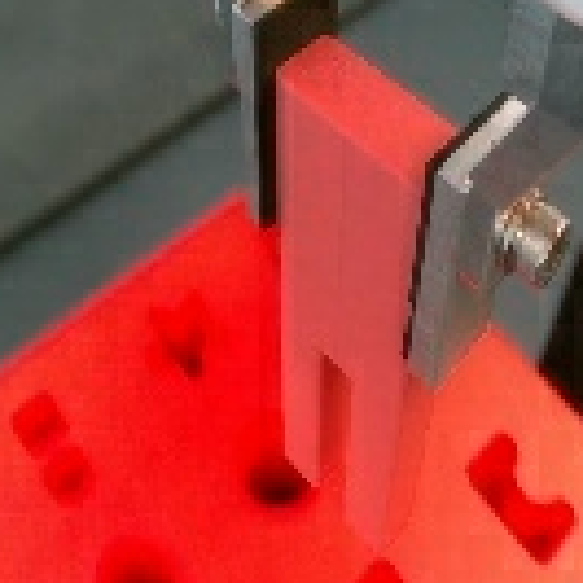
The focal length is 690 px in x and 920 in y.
- Need to know the nearer one: pixel (107, 304) or pixel (133, 230).
- Pixel (107, 304).
- Depth to pixel (186, 221), please. A rough figure will do. Write numbers in words.
- Forty-three centimetres.
- Could you estimate how far pixel (572, 216) is from the camera? A rough figure will do. Write numbers in words.
- Forty-three centimetres.
- Estimate the camera's range to pixel (431, 67). A rough figure will do. Write numbers in words.
- Fifty centimetres.
